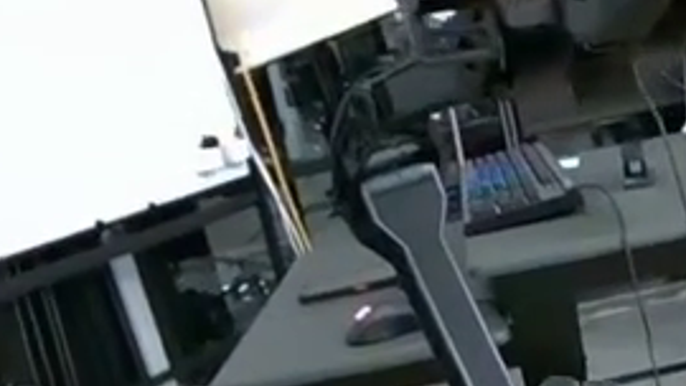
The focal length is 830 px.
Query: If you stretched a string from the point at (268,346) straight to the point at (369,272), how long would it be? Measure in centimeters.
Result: roughly 23.8cm
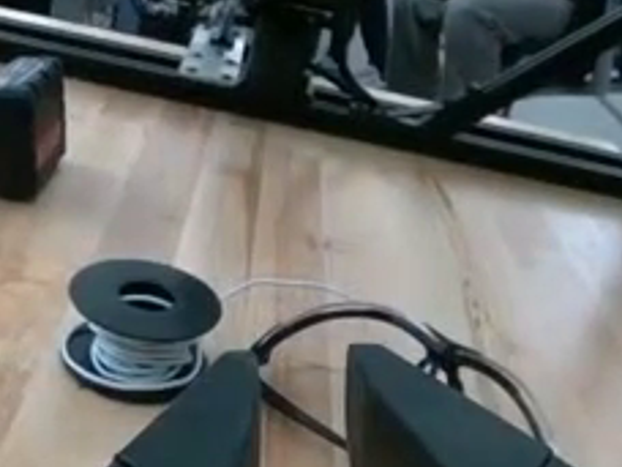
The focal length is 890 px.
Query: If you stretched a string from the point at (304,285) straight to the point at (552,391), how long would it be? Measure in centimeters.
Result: roughly 14.0cm
